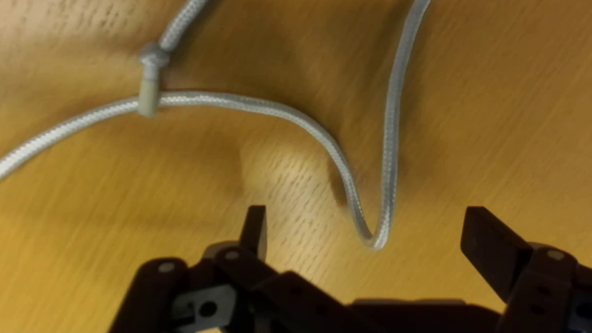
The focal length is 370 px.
Question: Which of the point at <465, 86> and the point at <177, 33> is at the greater distance from the camera?
Answer: the point at <465, 86>

Question: Can you estimate how far the point at <465, 86> is from the point at <564, 243>?
Answer: 13 centimeters

Question: How far does the camera sit from the point at <564, 243>?
Answer: 24 centimeters

Question: please estimate depth for the point at <452, 237>
Answer: 22 centimeters

Question: Quick check: how far is the point at <452, 237> from the point at <250, 35>?
Answer: 16 centimeters

